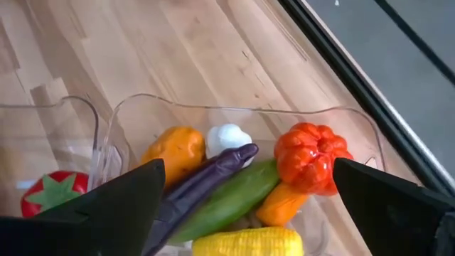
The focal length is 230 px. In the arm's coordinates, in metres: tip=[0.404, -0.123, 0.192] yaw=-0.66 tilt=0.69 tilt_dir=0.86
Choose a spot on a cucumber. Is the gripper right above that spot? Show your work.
Cucumber: pixel (237, 195)
Going straight down, the gripper lands at: (234, 192)
Gap right in the picture ≈ 0.003 m
Gap up in the picture ≈ -0.004 m
Picture right, in the arm's axes = (cos(yaw), sin(yaw)) = (cos(-0.66), sin(-0.66)) = (0.790, -0.613)
Picture up, in the arm's axes = (-sin(yaw), cos(yaw)) = (0.613, 0.790)
Move = gap right × picture right + gap up × picture up = 0.003 × (0.790, -0.613) + (-0.004) × (0.613, 0.790) = (0.000, -0.005) m
Goal = tip + move = (0.404, -0.123) + (0.000, -0.005) = (0.404, -0.128) m
Length of the move = √(0.000² + (-0.005)²) = 0.005 m
Lined up (within 0.02 m)? 0.005 < 0.02, so yes
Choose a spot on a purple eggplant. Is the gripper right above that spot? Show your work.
Purple eggplant: pixel (180, 202)
Going straight down, the gripper lands at: (234, 192)
Gap right in the picture ≈ -0.052 m
Gap up in the picture ≈ -0.013 m
Picture right, in the arm's axes = (cos(yaw), sin(yaw)) = (cos(-0.66), sin(-0.66)) = (0.790, -0.613)
Picture up, in the arm's axes = (-sin(yaw), cos(yaw)) = (0.613, 0.790)
Move = gap right × picture right + gap up × picture up = -0.052 × (0.790, -0.613) + (-0.013) × (0.613, 0.790) = (-0.049, 0.022) m
Goal = tip + move = (0.404, -0.123) + (-0.049, 0.022) = (0.355, -0.101) m
Length of the move = √((-0.049)² + 0.022²) = 0.054 m
Lined up (within 0.02 m)? 0.054 ≥ 0.02, so no
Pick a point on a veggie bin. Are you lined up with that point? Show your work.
Veggie bin: pixel (147, 114)
Going straight down, the gripper lands at: (234, 192)
Gap right in the picture ≈ -0.121 m
Gap up in the picture ≈ 0.106 m
Picture right, in the arm's axes = (cos(yaw), sin(yaw)) = (cos(-0.66), sin(-0.66)) = (0.790, -0.613)
Picture up, in the arm's axes = (-sin(yaw), cos(yaw)) = (0.613, 0.790)
Move = gap right × picture right + gap up × picture up = -0.121 × (0.790, -0.613) + 0.106 × (0.613, 0.790) = (-0.031, 0.158) m
Goal = tip + move = (0.404, -0.123) + (-0.031, 0.158) = (0.373, 0.035) m
Length of the move = √((-0.031)² + 0.158²) = 0.161 m
Lined up (within 0.02 m)? 0.161 ≥ 0.02, so no
